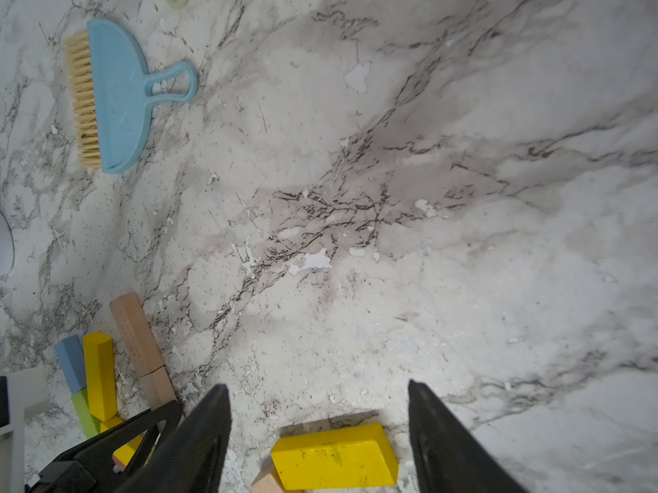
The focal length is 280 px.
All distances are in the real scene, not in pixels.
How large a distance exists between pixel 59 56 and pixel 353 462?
0.433 meters

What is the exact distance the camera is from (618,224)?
13.1 centimetres

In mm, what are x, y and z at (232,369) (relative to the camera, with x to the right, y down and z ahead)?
(-84, 99, 232)

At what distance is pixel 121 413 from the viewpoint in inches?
12.15

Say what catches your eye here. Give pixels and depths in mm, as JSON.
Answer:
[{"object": "green block", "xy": [85, 412], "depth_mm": 310}, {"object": "light blue block", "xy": [69, 363], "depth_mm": 309}]

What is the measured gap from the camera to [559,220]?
0.453ft

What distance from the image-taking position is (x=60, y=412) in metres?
0.366

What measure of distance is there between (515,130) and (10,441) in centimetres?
34.1

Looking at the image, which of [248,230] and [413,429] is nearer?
[413,429]

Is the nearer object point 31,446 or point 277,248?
point 277,248

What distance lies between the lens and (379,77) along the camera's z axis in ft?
0.516

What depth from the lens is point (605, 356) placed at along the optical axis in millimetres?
140

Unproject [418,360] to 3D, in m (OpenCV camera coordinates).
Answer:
(0.053, 0.064, 0.173)

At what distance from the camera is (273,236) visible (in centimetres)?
19.8

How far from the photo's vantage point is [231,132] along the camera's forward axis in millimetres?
198

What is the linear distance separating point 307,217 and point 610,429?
0.186 m

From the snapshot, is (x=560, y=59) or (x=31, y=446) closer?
(x=560, y=59)
